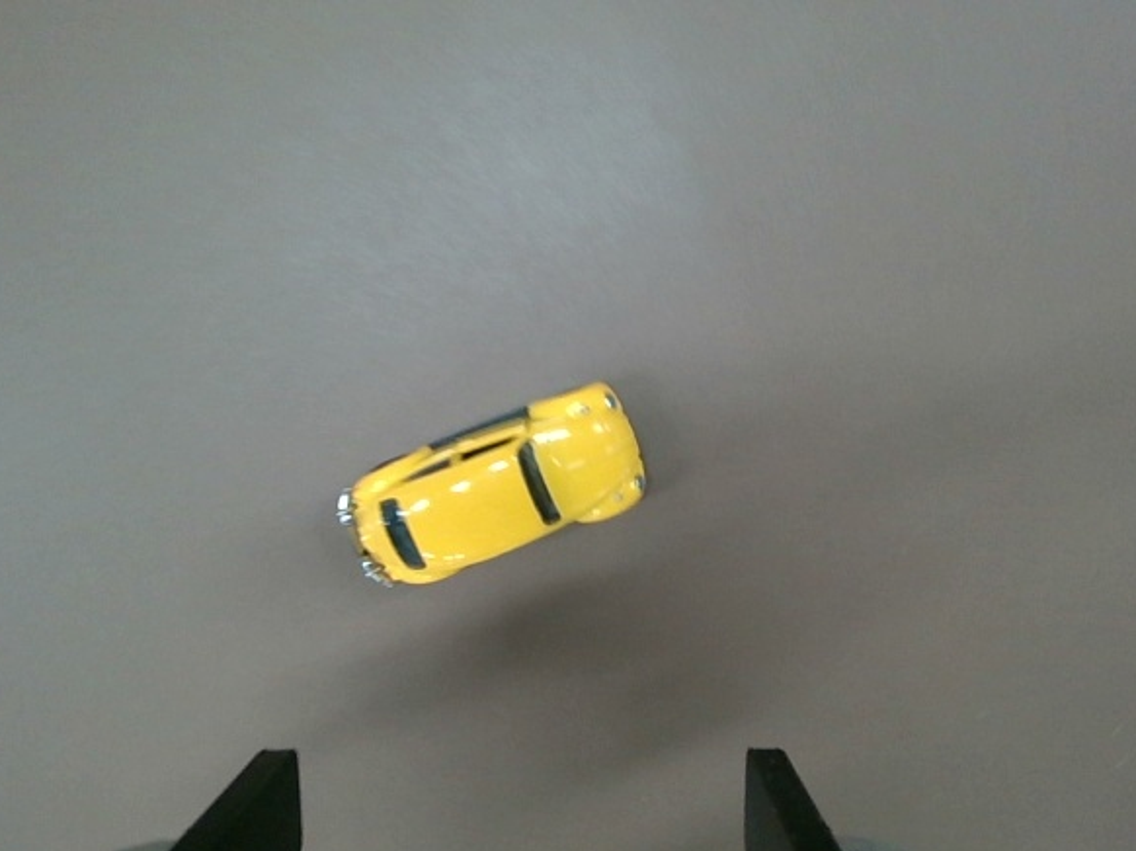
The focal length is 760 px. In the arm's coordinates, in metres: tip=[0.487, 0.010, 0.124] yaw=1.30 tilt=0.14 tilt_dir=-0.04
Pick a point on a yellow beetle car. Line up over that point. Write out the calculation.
Yellow beetle car: pixel (555, 463)
Spot straight below the gripper: (533, 563)
Gap right in the picture ≈ 0.009 m
Gap up in the picture ≈ 0.045 m
Picture right, in the arm's axes = (cos(yaw), sin(yaw)) = (cos(1.30), sin(1.30)) = (0.267, 0.964)
Picture up, in the arm's axes = (-sin(yaw), cos(yaw)) = (-0.964, 0.267)
Move = gap right × picture right + gap up × picture up = 0.009 × (0.267, 0.964) + 0.045 × (-0.964, 0.267) = (-0.041, 0.021) m
Goal = tip + move = (0.487, 0.010) + (-0.041, 0.021) = (0.446, 0.031) m
Length of the move = √((-0.041)² + 0.021²) = 0.046 m
Lined up before moving (within 0.02 m)? 0.046 ≥ 0.02, so no
